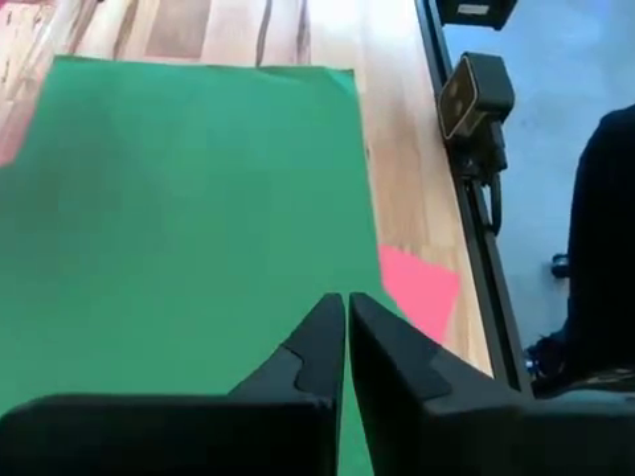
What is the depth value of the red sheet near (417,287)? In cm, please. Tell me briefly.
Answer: In this image, the depth of the red sheet near (417,287) is roughly 25.7 cm.
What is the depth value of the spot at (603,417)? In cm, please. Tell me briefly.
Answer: In this image, the depth of the spot at (603,417) is roughly 3.5 cm.
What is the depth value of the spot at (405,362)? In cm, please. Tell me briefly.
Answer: In this image, the depth of the spot at (405,362) is roughly 6.9 cm.
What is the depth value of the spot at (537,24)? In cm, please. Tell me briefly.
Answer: In this image, the depth of the spot at (537,24) is roughly 167.5 cm.
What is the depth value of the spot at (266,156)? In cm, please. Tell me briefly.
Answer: In this image, the depth of the spot at (266,156) is roughly 29.2 cm.
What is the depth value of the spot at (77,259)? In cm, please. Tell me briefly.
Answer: In this image, the depth of the spot at (77,259) is roughly 23.7 cm.
